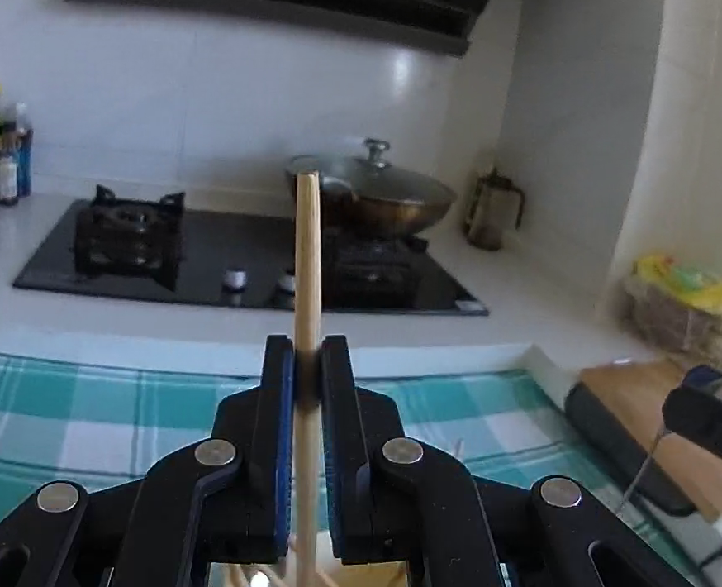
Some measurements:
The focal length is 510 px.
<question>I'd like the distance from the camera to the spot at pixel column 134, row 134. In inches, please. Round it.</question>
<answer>39</answer>
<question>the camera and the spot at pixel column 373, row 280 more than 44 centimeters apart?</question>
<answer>Yes</answer>
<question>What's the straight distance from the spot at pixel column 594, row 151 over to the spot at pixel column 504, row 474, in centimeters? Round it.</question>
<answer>68</answer>
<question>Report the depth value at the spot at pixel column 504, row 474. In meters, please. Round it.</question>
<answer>0.57</answer>
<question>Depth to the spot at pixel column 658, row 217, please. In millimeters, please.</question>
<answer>888</answer>
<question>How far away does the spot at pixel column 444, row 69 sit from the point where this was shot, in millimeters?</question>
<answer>1135</answer>
